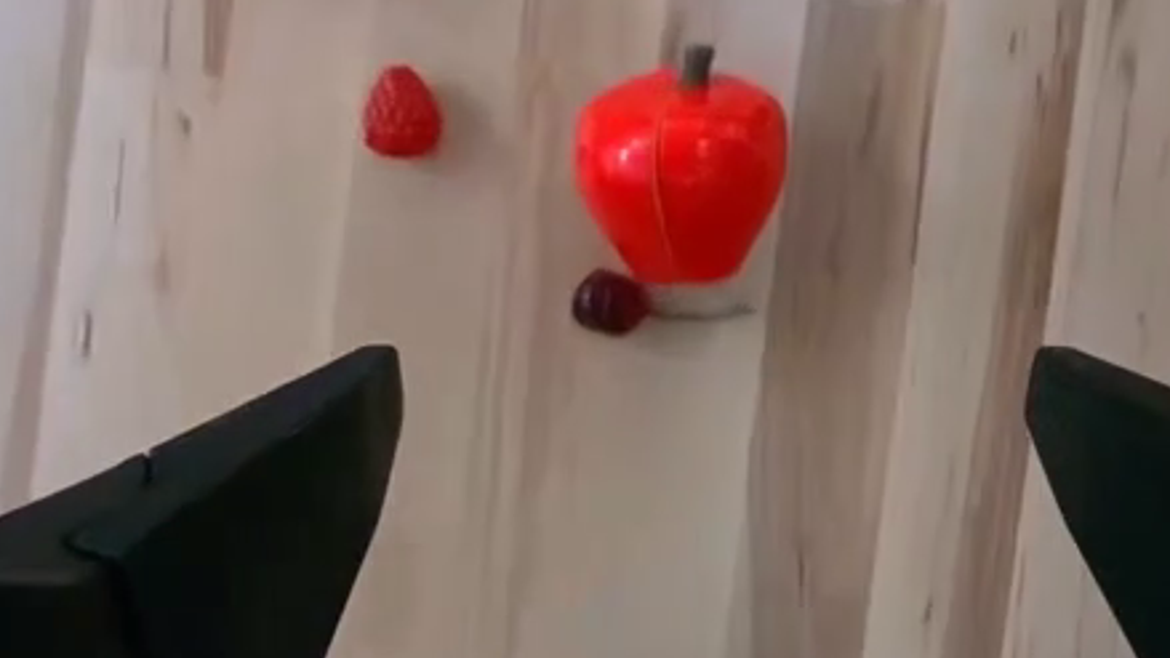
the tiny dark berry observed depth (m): 0.255
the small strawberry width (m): 0.022
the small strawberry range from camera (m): 0.251
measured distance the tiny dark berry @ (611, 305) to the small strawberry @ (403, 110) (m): 0.083
